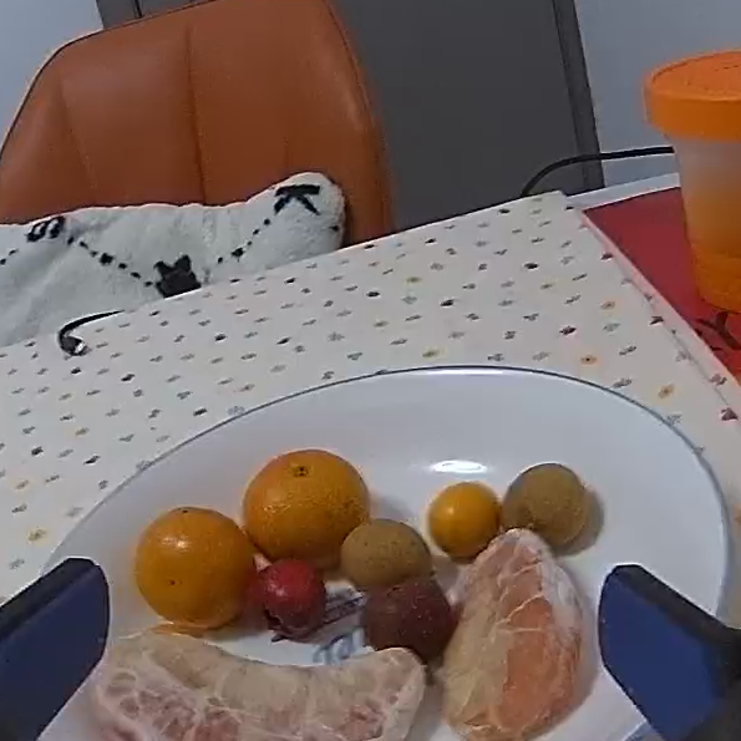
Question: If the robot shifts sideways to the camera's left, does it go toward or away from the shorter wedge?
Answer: Away from

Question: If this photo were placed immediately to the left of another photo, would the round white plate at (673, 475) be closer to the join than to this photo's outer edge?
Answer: Yes

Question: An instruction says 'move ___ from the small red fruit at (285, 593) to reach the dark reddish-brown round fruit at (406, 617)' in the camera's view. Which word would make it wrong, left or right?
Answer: Left

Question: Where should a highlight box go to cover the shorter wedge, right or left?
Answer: Right

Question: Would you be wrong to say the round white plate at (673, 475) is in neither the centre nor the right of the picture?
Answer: Yes

